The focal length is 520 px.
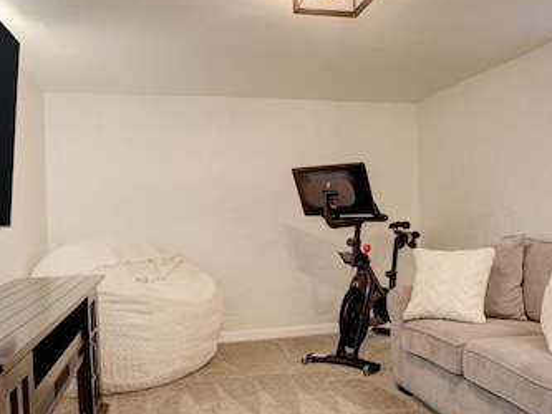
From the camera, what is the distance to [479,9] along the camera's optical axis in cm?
276

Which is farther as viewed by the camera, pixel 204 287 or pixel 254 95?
pixel 254 95

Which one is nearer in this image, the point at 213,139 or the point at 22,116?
the point at 22,116

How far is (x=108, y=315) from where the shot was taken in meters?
3.34

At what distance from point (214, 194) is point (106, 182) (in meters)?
0.90

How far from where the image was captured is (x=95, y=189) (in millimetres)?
4500

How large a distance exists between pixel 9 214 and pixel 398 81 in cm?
302

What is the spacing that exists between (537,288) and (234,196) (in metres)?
2.68

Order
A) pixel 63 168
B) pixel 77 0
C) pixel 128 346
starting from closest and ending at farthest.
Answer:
pixel 77 0 → pixel 128 346 → pixel 63 168

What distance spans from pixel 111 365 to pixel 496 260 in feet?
8.14

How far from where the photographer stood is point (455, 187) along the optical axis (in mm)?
4508

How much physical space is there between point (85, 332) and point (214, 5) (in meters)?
1.77

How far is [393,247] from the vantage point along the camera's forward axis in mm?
4721

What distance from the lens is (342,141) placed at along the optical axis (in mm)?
4973

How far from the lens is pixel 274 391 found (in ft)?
10.8

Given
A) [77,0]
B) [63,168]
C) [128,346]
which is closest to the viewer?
[77,0]

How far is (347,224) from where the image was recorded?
3.93m

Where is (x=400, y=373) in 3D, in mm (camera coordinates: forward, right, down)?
(3153, 769, 1028)

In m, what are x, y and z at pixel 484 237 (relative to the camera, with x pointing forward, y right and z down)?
(4.09, 1.67, 0.25)

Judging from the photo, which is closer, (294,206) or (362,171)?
(362,171)

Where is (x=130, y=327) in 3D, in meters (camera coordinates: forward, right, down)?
(3.36, -0.92, 0.77)

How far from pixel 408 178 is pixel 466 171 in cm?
85

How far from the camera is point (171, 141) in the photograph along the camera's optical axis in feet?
15.2
